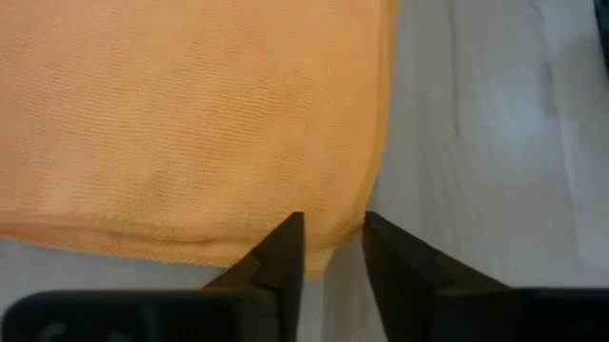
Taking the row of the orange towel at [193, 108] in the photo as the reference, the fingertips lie below it.
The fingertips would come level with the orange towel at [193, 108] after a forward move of 0.05 m.
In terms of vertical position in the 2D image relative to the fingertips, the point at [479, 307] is further down.
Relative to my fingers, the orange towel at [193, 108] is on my left.
